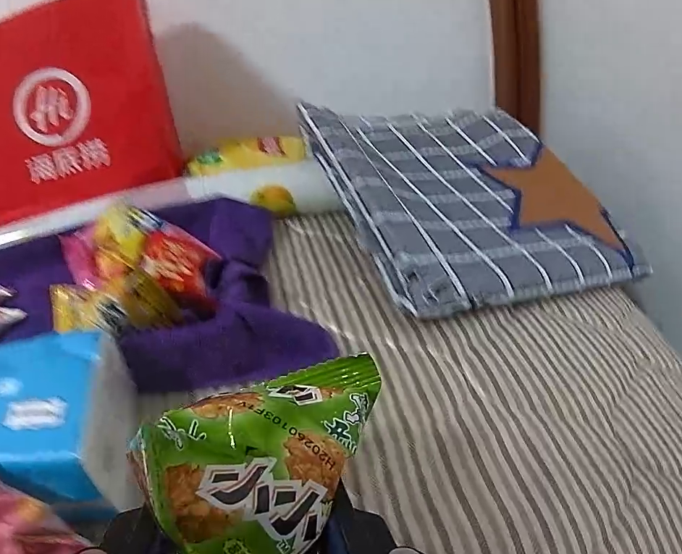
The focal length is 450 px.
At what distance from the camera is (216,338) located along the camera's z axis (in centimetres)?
22.9

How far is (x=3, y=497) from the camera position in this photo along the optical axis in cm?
11.3

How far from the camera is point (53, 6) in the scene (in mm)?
311

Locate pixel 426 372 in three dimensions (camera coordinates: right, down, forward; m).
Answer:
(0.051, 0.054, 0.254)

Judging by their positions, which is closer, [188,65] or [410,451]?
[410,451]

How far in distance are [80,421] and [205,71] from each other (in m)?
0.492

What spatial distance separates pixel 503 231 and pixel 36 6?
1.567 feet

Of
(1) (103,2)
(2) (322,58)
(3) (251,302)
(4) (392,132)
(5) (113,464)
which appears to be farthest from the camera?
(2) (322,58)

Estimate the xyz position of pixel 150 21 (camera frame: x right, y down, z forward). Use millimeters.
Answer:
(-212, -336, 460)

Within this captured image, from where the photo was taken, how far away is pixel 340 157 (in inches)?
14.78

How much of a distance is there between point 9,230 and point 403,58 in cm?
53.1

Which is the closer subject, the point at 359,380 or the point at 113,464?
the point at 359,380

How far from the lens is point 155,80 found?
38.9 cm

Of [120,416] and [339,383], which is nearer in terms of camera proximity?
[339,383]

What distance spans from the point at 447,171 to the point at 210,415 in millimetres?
393

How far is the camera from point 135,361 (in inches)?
8.70

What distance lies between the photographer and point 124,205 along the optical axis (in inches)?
12.02

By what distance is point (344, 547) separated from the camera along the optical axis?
0.081 meters

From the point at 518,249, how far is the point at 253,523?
0.303 m

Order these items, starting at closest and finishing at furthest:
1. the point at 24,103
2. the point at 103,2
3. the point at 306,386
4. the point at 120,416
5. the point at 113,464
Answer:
the point at 306,386 < the point at 113,464 < the point at 120,416 < the point at 103,2 < the point at 24,103

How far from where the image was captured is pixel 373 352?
0.884 feet

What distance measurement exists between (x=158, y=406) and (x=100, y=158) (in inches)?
12.07

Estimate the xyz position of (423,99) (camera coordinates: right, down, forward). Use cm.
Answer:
(12.6, -25.5, 59.8)
